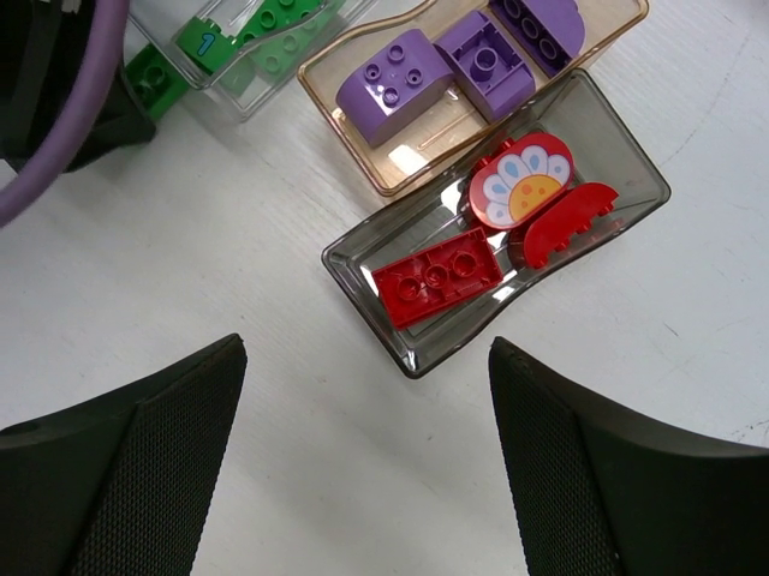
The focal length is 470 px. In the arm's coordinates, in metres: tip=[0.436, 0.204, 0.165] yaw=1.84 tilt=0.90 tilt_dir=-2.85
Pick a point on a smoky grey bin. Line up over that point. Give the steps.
Smoky grey bin: at (397, 340)
Where the gripper would land: (378, 329)
Gap right in the picture ~ 0.009 m
Gap up in the picture ~ -0.006 m
Picture right, in the arm's axes = (cos(yaw), sin(yaw)) = (cos(1.84), sin(1.84)) = (-0.266, 0.964)
Picture up, in the arm's axes = (-sin(yaw), cos(yaw)) = (-0.964, -0.266)
Move = gap right * picture right + gap up * picture up = 0.009 * (-0.266, 0.964) + (-0.006) * (-0.964, -0.266) = (0.003, 0.010) m
Target = tip + move = (0.436, 0.204) + (0.003, 0.010) = (0.439, 0.214) m
Distance to move = sqrt(0.003**2 + 0.010**2) = 0.010 m
Lined up to begin with (within 0.02 m)? 0.010 < 0.02, so yes
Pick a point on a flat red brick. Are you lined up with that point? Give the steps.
Flat red brick: at (435, 280)
Where the gripper would land: (378, 329)
Gap right in the picture ~ 0.030 m
Gap up in the picture ~ 0.026 m
Picture right, in the arm's axes = (cos(yaw), sin(yaw)) = (cos(1.84), sin(1.84)) = (-0.266, 0.964)
Picture up, in the arm's axes = (-sin(yaw), cos(yaw)) = (-0.964, -0.266)
Move = gap right * picture right + gap up * picture up = 0.030 * (-0.266, 0.964) + 0.026 * (-0.964, -0.266) = (-0.033, 0.022) m
Target = tip + move = (0.436, 0.204) + (-0.033, 0.022) = (0.403, 0.226) m
Distance to move = sqrt((-0.033)**2 + 0.022**2) = 0.040 m
Lined up (within 0.02 m)? 0.040 >= 0.02, so no
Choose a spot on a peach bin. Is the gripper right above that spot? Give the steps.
Peach bin: at (339, 141)
Where the gripper would land: (378, 329)
Gap right in the picture ~ -0.028 m
Gap up in the picture ~ 0.116 m
Picture right, in the arm's axes = (cos(yaw), sin(yaw)) = (cos(1.84), sin(1.84)) = (-0.266, 0.964)
Picture up, in the arm's axes = (-sin(yaw), cos(yaw)) = (-0.964, -0.266)
Move = gap right * picture right + gap up * picture up = -0.028 * (-0.266, 0.964) + 0.116 * (-0.964, -0.266) = (-0.104, -0.058) m
Target = tip + move = (0.436, 0.204) + (-0.104, -0.058) = (0.332, 0.146) m
Distance to move = sqrt((-0.104)**2 + (-0.058)**2) = 0.119 m
Lined up (within 0.02 m)? 0.119 >= 0.02, so no
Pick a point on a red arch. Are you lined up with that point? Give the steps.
Red arch: at (565, 221)
Where the gripper would land: (378, 329)
Gap right in the picture ~ 0.102 m
Gap up in the picture ~ 0.060 m
Picture right, in the arm's axes = (cos(yaw), sin(yaw)) = (cos(1.84), sin(1.84)) = (-0.266, 0.964)
Picture up, in the arm's axes = (-sin(yaw), cos(yaw)) = (-0.964, -0.266)
Move = gap right * picture right + gap up * picture up = 0.102 * (-0.266, 0.964) + 0.060 * (-0.964, -0.266) = (-0.085, 0.082) m
Target = tip + move = (0.436, 0.204) + (-0.085, 0.082) = (0.351, 0.286) m
Distance to move = sqrt((-0.085)**2 + 0.082**2) = 0.118 m
Lined up (within 0.02 m)? 0.118 >= 0.02, so no
